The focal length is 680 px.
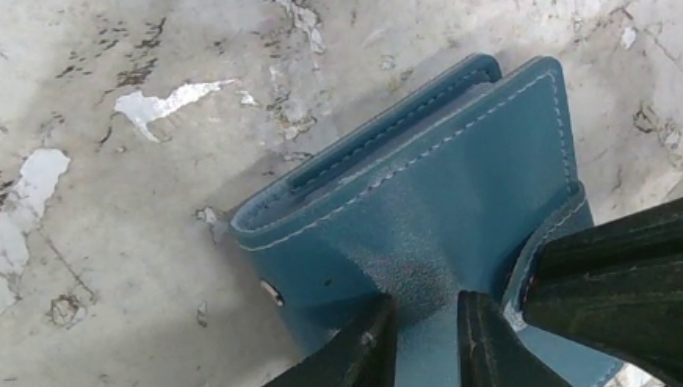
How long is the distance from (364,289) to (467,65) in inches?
2.22

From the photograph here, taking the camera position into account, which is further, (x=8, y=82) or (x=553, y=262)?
(x=553, y=262)

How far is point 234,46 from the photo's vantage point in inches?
5.13

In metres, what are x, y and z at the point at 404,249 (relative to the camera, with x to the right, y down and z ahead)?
(0.014, 0.012, 0.143)

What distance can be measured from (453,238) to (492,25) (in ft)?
0.171

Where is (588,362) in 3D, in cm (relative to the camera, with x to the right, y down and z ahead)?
(7.0, 4.8, 18.1)

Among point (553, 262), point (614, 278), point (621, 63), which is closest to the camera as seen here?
point (614, 278)

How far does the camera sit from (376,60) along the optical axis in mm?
146

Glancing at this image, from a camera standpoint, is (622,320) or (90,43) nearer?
(90,43)

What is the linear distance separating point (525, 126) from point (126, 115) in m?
0.080

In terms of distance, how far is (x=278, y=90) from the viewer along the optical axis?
0.137 m

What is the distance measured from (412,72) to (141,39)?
5.7 cm

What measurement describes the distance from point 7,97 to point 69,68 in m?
0.010

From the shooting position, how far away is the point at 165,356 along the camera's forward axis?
142 millimetres

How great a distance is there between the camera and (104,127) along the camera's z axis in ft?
0.405

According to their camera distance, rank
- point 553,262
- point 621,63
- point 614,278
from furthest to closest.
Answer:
point 621,63 > point 553,262 > point 614,278

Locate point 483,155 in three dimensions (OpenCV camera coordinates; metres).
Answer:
(0.031, -0.008, 0.144)

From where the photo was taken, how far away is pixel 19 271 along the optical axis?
124 mm

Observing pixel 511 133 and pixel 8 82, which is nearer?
pixel 8 82

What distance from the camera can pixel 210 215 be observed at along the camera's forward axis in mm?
138

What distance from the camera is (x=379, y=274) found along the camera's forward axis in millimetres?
142

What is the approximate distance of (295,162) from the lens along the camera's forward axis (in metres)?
0.144

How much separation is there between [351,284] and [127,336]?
43 millimetres
